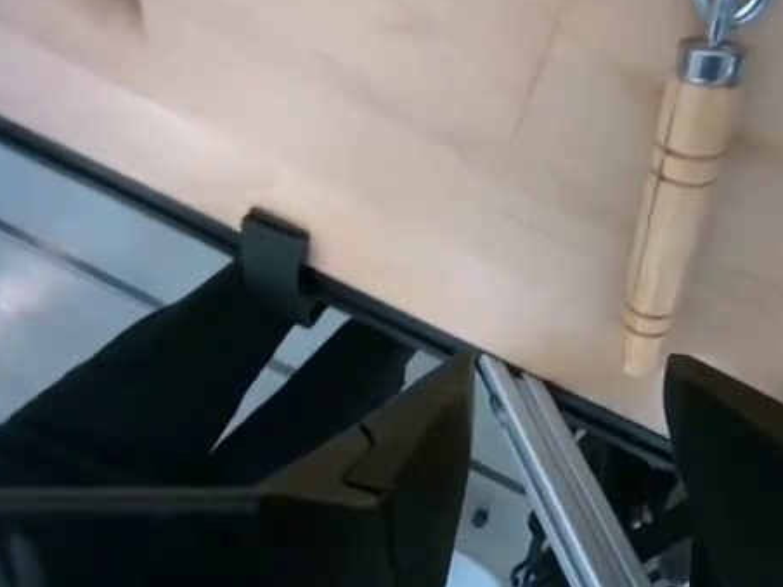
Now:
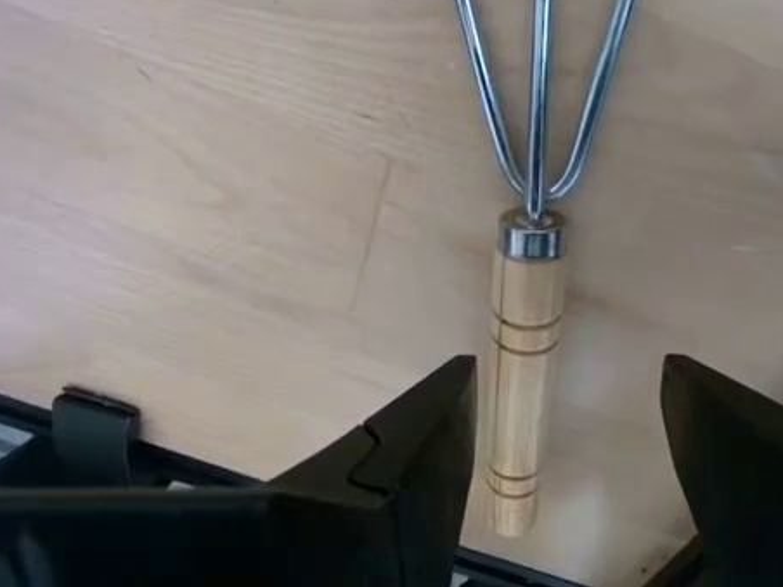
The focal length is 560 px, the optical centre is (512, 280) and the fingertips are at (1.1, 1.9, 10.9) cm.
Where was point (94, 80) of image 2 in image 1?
out of view
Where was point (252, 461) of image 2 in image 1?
[398, 293]
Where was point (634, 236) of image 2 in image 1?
out of view
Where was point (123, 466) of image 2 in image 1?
[293, 292]
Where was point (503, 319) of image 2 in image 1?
[668, 149]
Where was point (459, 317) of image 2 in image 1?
[617, 155]
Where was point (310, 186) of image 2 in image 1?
[492, 11]
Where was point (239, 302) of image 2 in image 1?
[409, 132]
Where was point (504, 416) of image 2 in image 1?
[652, 251]
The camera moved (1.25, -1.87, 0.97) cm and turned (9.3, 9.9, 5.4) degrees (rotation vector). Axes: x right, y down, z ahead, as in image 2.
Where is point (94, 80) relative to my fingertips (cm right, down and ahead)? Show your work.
Same point in image 1: out of view, so can't triangulate
Estimated depth ≈ 11.8 cm
Right of the camera = (x - centre x) · depth / focal length = (94 - 512) · 11.8 / 560 = -8.8 cm
Down from the camera = (y - centre y) · depth / focal length = (80 - 280) · 11.8 / 560 = -4.2 cm
Offset = (right, down, depth) - fingertips = (-8.8, -4.2, 11.8) - (1.1, 1.9, 10.9) = (-9.9, -6.1, 0.9) cm
Between the fingers? no
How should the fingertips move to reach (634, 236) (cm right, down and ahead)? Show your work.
Same point in image 1: out of view, so can't triangulate
Estimated depth ≈ 12.0 cm
Right of the camera = (x - centre x) · depth / focal length = (634 - 512) · 12.0 / 560 = 2.6 cm
Down from the camera = (y - centre y) · depth / focal length = (236 - 280) · 12.0 / 560 = -0.9 cm
Offset = (right, down, depth) - fingertips = (2.6, -0.9, 12.0) - (1.1, 1.9, 10.9) = (1.5, -2.8, 1.1) cm
Between the fingers? no
